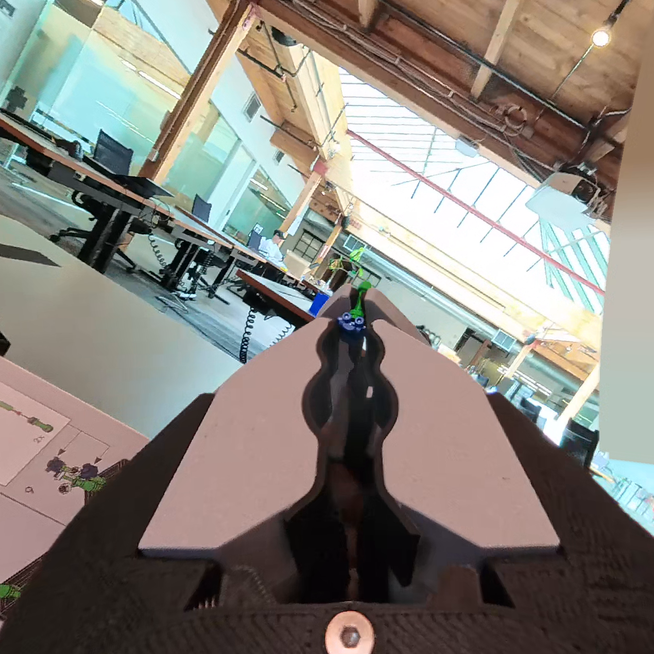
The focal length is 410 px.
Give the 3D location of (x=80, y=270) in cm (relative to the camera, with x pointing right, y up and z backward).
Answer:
(-40.6, 8.7, -72.7)

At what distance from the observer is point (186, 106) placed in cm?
455.6

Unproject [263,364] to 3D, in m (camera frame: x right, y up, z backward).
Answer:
(-0.015, -0.010, -0.105)

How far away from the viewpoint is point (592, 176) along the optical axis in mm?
3642

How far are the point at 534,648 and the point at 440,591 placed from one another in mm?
13

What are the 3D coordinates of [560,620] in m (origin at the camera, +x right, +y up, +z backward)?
(0.031, -0.039, -0.050)

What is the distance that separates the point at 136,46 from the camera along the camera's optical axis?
5275 mm

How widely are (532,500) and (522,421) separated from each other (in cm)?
2.0

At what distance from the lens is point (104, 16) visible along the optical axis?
195.40 inches

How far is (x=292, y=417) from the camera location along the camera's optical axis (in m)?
0.087

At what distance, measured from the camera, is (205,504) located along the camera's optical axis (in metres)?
0.069

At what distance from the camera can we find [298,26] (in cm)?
438.5

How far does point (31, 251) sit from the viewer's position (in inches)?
26.70

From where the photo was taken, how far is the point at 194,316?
13.097 ft
